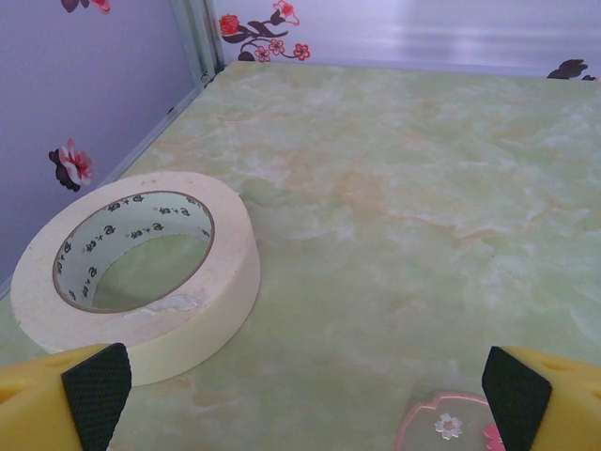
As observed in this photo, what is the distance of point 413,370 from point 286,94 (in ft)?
0.93

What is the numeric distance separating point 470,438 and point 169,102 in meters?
0.42

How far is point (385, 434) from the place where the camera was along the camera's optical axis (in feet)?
0.49

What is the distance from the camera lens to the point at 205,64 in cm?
45.3

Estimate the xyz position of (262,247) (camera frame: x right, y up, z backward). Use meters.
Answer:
(-0.023, -0.014, -0.227)

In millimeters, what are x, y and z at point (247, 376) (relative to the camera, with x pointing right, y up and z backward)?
(-25, -71, -172)

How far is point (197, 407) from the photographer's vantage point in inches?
6.44

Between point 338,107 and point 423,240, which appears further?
point 338,107

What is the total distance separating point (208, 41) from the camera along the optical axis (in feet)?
1.46

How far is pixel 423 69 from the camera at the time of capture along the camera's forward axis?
41.0cm

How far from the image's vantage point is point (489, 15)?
1.179ft

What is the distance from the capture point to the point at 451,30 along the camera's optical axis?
377 millimetres

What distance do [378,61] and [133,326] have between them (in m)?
0.39

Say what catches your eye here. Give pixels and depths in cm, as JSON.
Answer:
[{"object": "pink flower coaster", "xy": [451, 424], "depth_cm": 15.0}, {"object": "tape roll", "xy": [236, 255], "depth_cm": 17.7}]

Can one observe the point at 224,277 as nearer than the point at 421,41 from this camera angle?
Yes

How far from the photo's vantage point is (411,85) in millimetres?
358

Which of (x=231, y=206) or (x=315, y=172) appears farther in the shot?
(x=315, y=172)

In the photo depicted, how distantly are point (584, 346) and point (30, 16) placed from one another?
39.7 cm
